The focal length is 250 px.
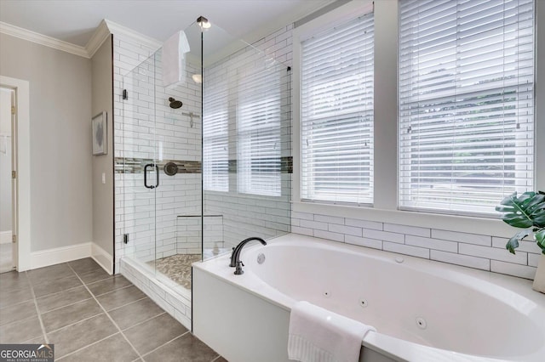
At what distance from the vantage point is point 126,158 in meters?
2.88

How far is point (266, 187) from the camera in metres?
2.47

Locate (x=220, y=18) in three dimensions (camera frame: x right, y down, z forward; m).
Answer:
(-0.53, -1.66, 2.57)

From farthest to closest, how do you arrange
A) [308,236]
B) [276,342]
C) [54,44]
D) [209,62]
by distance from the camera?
[54,44], [308,236], [209,62], [276,342]

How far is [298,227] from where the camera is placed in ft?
7.98

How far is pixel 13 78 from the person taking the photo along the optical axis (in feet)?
9.08

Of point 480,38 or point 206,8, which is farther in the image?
point 206,8

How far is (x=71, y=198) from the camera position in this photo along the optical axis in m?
3.19

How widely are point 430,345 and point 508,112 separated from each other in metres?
1.41

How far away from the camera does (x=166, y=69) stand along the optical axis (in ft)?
7.62

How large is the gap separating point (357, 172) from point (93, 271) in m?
3.01

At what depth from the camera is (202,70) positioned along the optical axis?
75.4 inches

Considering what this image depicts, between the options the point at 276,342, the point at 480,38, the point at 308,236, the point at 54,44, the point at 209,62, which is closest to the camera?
the point at 276,342

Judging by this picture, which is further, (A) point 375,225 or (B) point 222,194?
(B) point 222,194

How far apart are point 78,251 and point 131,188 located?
122cm

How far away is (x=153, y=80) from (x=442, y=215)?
2801 millimetres

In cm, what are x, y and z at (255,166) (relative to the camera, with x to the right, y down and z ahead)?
(-17, -14, 249)

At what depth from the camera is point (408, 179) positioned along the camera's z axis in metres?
1.80

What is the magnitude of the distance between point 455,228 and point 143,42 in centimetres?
363

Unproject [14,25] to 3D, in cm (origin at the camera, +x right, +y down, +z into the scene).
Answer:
(-277, -167, 271)

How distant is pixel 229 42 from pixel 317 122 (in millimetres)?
1051

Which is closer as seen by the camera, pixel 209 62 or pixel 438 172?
pixel 438 172

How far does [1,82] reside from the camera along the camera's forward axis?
2688mm
